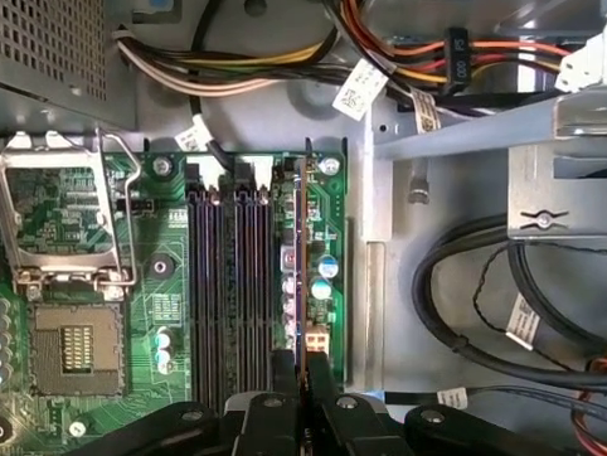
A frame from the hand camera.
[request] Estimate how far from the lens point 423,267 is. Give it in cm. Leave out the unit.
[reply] 23.0
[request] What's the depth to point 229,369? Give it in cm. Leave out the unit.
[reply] 21.5
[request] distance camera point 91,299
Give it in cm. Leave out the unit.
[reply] 21.2
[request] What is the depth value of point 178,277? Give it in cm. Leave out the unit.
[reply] 21.5
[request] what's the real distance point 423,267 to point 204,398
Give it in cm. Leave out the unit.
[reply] 11.3
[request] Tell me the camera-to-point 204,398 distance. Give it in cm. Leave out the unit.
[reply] 21.5
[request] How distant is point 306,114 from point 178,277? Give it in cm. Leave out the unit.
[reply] 9.2
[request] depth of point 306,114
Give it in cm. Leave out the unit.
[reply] 22.2
